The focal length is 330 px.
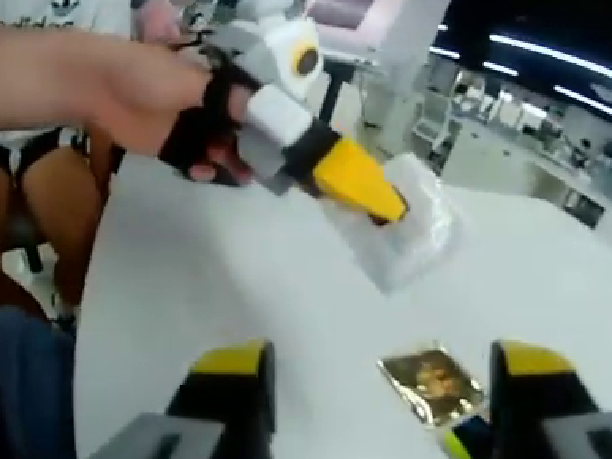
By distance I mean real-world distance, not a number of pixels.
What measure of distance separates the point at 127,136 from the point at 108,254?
0.091m

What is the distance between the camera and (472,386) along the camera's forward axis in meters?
0.204

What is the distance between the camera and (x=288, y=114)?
0.553 ft

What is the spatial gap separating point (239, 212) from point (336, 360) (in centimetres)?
19.0

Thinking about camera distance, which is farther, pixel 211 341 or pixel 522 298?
pixel 522 298

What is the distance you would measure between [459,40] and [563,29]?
186.0 cm

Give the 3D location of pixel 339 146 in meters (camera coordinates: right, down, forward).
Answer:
(0.016, -0.043, 0.167)

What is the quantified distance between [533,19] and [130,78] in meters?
4.783

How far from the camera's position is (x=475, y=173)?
2.550 metres

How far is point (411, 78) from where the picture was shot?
146.16 inches

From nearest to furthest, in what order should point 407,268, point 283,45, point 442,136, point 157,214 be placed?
point 407,268 → point 283,45 → point 157,214 → point 442,136

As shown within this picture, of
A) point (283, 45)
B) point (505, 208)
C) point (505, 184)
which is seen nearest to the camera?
point (283, 45)

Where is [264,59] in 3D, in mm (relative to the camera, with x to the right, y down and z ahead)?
(-31, -108, 196)

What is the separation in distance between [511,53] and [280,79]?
5327mm

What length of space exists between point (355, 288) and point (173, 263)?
15.5 centimetres

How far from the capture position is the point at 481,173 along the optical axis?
8.182ft

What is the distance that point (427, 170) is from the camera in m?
0.181

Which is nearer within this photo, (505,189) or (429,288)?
(429,288)

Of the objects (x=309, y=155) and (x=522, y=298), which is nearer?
(x=309, y=155)

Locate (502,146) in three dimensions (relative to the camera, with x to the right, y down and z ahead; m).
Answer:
(1.591, -0.680, 2.325)

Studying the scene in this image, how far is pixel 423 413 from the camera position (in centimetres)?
18.1

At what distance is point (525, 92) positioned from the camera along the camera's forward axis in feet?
12.899

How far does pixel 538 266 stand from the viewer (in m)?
0.410
